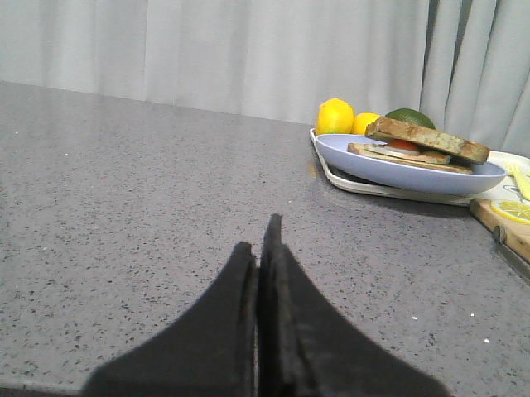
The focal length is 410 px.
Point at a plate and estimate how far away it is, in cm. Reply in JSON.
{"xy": [379, 171], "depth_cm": 42.2}
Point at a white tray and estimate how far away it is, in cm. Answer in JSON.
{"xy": [505, 190], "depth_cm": 54.4}
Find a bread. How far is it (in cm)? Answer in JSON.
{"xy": [385, 128], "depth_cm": 47.4}
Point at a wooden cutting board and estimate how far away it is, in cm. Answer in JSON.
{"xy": [517, 231], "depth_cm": 38.1}
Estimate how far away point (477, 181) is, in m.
0.414
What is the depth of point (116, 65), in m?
0.749
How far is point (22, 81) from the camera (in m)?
0.764
